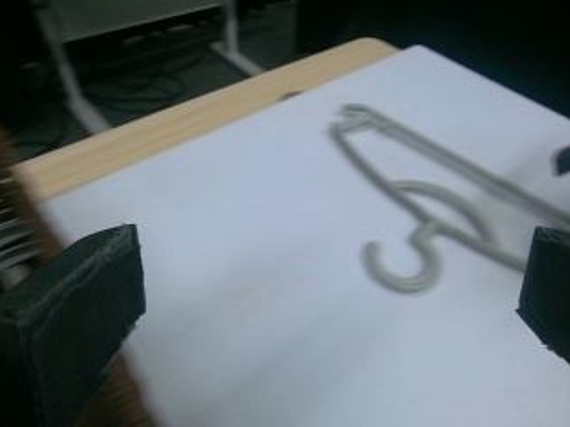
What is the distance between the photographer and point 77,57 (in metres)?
1.889

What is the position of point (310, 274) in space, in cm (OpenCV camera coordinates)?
(2.2, 5.2, 32.9)

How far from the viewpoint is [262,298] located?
313 mm

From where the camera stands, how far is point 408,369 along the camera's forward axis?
279mm

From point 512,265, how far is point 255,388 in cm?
24.7

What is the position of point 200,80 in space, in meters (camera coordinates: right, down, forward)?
(-0.393, -0.619, 1.816)

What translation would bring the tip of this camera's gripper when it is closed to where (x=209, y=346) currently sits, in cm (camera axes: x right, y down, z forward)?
(-6.9, 9.0, 17.2)

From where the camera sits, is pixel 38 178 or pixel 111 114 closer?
pixel 38 178

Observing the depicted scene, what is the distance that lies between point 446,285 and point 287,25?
2287mm

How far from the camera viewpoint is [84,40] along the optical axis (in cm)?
191.0

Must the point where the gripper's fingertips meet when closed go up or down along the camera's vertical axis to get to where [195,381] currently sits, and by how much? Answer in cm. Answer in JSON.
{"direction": "down", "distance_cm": 10.9}

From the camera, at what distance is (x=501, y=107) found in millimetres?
514

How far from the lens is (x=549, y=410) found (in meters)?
0.263

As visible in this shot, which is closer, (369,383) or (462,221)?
(369,383)

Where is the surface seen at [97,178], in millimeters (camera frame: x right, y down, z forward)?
(-203, -37, 423)

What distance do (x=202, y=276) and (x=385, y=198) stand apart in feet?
0.645

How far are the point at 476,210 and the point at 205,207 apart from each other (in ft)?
0.874

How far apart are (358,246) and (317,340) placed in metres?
0.099

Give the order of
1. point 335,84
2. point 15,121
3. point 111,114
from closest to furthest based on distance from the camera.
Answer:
1. point 335,84
2. point 15,121
3. point 111,114

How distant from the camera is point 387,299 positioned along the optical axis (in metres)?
0.316

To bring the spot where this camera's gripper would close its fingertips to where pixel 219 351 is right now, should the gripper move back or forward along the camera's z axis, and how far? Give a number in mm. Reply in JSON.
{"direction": "forward", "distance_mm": 170}

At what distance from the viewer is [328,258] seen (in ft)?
1.116

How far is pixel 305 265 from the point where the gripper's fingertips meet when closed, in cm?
22.5

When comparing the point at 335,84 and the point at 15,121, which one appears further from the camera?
the point at 15,121

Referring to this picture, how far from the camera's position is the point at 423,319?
12.00 inches

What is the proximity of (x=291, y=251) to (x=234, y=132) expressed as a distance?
0.181m

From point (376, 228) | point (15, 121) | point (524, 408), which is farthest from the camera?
point (15, 121)
